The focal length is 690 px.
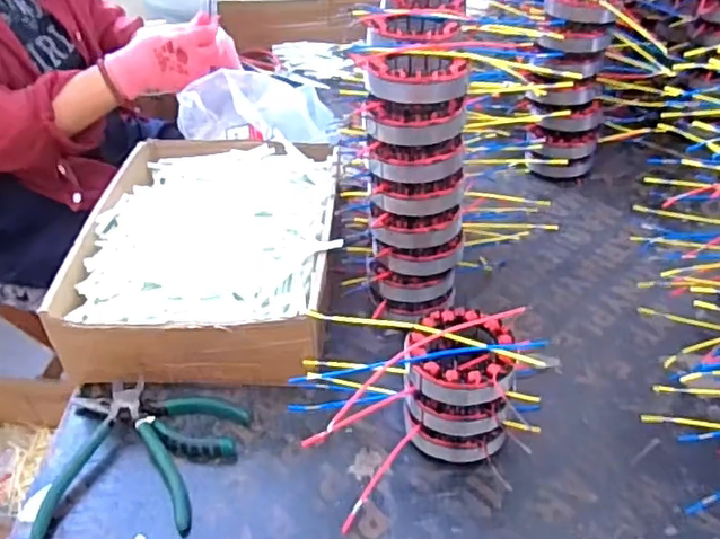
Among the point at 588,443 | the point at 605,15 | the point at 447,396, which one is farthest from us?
the point at 605,15

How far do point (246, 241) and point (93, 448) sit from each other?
0.235 meters

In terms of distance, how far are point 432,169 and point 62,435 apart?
0.395 m

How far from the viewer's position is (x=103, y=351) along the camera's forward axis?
0.616 meters

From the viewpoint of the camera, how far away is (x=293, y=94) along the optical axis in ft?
2.728

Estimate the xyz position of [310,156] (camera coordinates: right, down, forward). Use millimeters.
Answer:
(-58, -135, 820)

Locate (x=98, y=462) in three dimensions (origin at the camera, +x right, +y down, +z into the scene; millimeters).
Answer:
(-218, 162, 578)

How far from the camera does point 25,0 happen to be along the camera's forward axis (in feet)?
3.247

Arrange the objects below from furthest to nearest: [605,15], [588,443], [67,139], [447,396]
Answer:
1. [67,139]
2. [605,15]
3. [588,443]
4. [447,396]

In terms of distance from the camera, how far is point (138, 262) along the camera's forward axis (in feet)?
2.146

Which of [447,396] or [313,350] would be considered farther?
[313,350]

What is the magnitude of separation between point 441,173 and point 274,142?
0.948ft

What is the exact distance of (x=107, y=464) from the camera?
58.0cm

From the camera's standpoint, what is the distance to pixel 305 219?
2.327 feet

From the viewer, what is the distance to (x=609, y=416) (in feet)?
1.969

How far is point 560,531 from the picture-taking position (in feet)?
1.697

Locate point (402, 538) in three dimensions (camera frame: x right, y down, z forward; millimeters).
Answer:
(32, 201, 517)

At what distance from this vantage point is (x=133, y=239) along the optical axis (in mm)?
680

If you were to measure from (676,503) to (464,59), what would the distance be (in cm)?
39.1

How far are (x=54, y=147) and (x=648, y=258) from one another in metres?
0.736

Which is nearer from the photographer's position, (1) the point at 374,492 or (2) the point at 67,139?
(1) the point at 374,492

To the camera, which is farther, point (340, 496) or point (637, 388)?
point (637, 388)

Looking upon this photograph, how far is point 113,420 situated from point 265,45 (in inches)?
32.70
